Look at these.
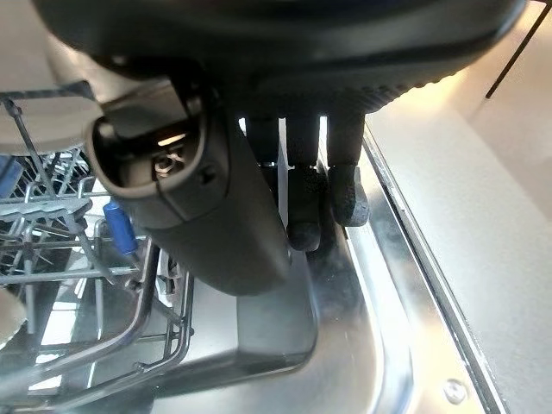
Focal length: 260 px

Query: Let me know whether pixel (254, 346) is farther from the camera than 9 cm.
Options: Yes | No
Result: Yes
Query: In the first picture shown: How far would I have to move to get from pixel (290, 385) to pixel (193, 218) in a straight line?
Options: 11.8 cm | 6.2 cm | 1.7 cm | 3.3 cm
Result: 11.8 cm
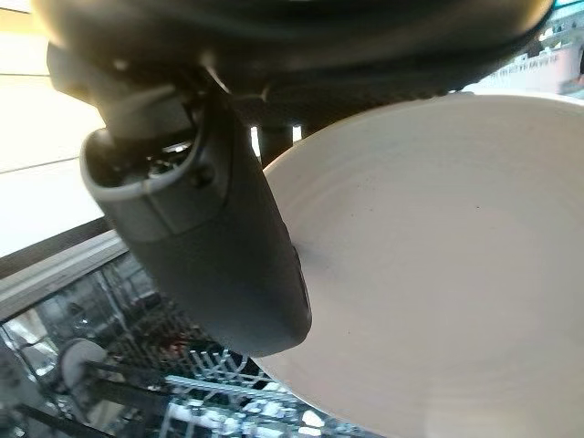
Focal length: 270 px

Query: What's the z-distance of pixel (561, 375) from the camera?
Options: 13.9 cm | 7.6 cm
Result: 13.9 cm
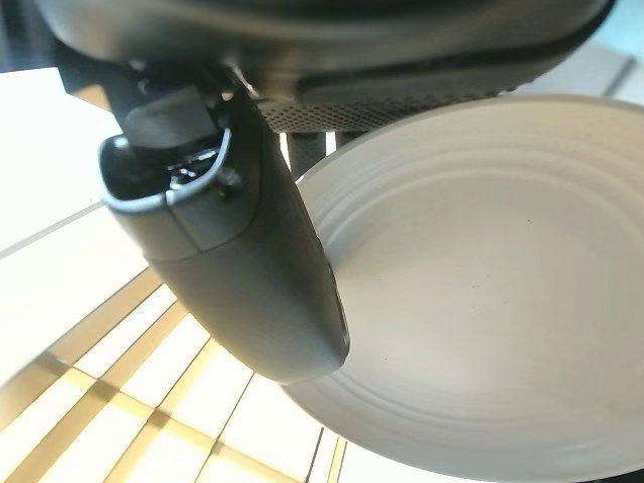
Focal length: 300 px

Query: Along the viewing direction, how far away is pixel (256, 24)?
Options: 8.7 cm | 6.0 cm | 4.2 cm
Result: 4.2 cm
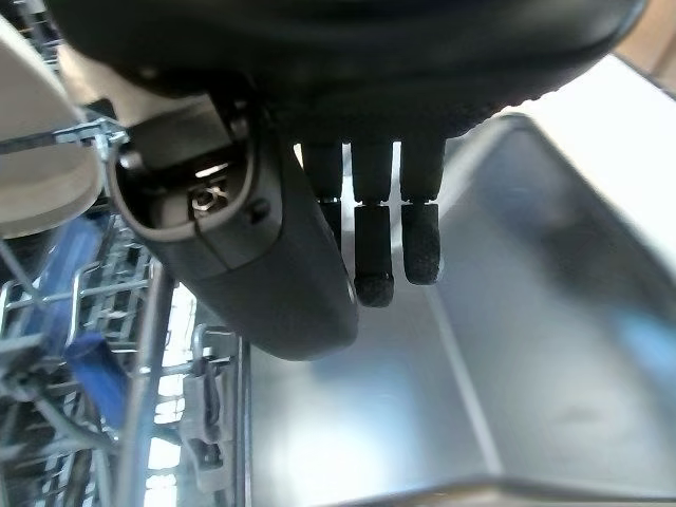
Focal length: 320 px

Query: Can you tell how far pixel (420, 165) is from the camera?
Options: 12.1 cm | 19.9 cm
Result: 12.1 cm
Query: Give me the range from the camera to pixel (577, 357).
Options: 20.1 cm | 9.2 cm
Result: 20.1 cm
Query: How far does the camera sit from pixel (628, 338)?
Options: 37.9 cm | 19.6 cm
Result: 19.6 cm
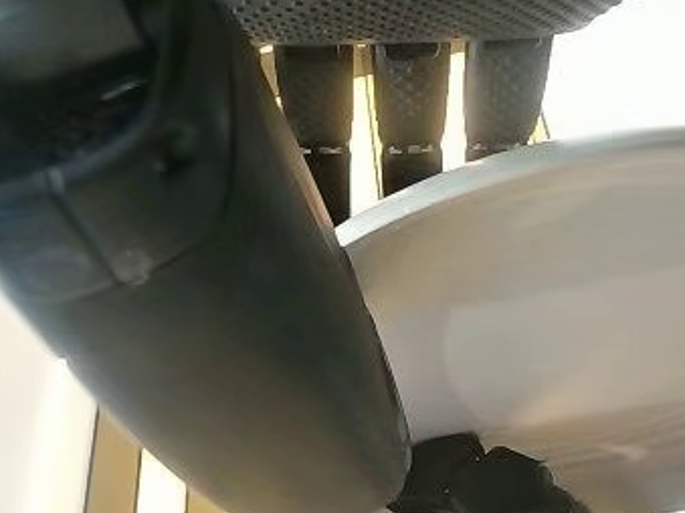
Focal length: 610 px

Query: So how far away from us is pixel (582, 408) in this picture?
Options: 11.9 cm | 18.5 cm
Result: 18.5 cm
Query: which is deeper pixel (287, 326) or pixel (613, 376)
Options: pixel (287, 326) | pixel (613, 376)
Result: pixel (613, 376)
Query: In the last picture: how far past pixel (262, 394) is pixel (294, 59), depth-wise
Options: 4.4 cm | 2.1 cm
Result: 4.4 cm
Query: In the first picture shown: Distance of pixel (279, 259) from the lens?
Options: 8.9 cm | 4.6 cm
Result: 8.9 cm
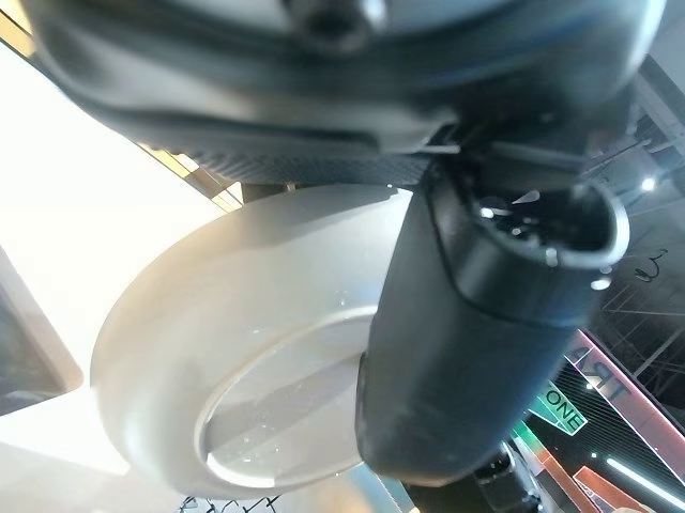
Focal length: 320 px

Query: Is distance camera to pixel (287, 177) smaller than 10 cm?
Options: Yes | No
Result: Yes
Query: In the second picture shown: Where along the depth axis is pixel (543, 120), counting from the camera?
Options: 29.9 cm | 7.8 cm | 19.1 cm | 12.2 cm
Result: 7.8 cm
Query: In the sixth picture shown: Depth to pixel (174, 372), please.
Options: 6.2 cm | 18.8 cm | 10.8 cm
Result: 10.8 cm
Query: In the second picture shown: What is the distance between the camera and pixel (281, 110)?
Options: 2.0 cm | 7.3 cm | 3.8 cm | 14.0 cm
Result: 7.3 cm
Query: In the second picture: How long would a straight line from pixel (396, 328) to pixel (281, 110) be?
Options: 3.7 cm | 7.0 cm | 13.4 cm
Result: 13.4 cm
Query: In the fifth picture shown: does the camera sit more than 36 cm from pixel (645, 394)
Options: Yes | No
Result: No
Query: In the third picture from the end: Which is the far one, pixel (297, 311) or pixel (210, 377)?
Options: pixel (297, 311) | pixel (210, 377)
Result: pixel (210, 377)
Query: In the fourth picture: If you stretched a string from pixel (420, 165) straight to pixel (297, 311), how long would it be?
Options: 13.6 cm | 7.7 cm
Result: 7.7 cm
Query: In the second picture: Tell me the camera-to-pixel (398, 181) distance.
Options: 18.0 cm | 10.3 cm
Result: 10.3 cm
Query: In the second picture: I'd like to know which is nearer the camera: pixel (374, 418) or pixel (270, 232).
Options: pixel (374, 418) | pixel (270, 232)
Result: pixel (270, 232)
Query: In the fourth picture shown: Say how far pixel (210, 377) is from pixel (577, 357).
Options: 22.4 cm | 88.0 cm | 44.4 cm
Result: 22.4 cm
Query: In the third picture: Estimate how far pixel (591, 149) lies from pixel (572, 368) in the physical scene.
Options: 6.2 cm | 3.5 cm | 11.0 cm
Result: 11.0 cm
